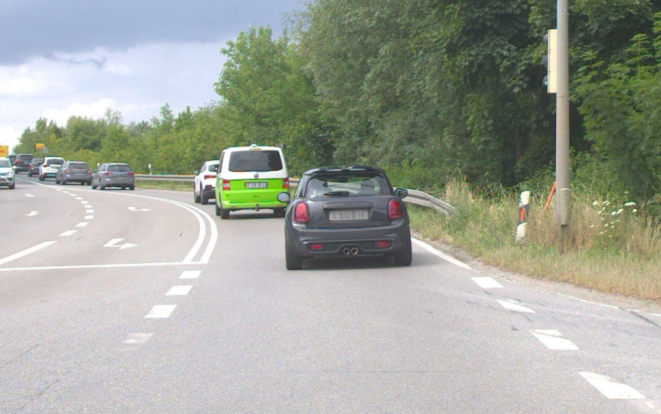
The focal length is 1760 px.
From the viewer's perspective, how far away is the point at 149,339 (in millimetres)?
15110

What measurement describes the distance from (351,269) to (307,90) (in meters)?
52.5

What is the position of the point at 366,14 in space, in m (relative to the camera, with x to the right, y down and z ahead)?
(0.95, -5.05, 46.38)

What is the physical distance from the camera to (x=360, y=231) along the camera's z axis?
23213 millimetres

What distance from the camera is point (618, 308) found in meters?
17.6

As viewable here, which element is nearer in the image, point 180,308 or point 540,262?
point 180,308

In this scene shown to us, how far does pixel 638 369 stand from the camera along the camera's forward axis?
42.5 ft

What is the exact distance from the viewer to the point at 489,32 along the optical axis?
3705 cm

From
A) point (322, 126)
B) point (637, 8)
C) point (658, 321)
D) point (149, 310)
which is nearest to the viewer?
point (658, 321)

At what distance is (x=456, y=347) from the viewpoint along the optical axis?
14483mm

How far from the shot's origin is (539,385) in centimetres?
1196

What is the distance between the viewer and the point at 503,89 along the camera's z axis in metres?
39.6

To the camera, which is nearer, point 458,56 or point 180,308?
point 180,308

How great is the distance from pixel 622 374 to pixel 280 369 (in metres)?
2.50

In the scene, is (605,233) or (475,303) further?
(605,233)

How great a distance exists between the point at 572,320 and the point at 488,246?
9035 mm

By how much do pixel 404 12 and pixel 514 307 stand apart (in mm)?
29618

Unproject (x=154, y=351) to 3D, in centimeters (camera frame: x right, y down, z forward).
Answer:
(-142, 116, 1427)

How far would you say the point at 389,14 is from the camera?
154 feet

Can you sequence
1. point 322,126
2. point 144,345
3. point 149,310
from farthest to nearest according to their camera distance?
1. point 322,126
2. point 149,310
3. point 144,345

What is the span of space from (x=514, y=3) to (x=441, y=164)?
20159 mm

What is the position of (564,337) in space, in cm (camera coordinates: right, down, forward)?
(201, 112, 1509)

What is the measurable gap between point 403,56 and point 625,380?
33967 millimetres
